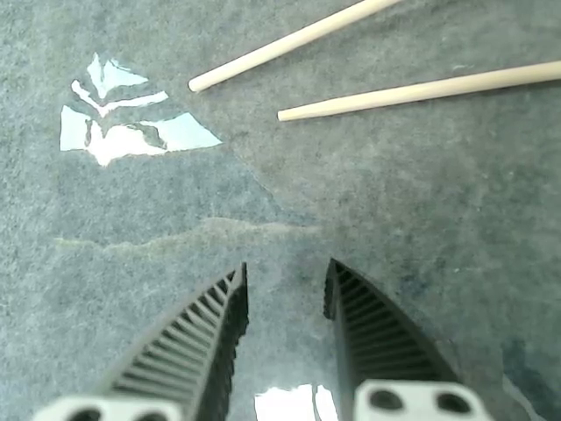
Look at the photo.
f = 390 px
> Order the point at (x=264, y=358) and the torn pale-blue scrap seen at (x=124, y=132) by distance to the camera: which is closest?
point at (x=264, y=358)
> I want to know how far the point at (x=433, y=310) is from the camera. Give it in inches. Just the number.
5.2
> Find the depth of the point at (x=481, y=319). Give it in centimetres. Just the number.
12.7
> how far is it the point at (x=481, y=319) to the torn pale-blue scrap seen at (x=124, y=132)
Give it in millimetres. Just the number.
165
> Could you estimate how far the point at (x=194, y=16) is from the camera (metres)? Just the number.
0.185
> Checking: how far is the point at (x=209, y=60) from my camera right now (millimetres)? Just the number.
178
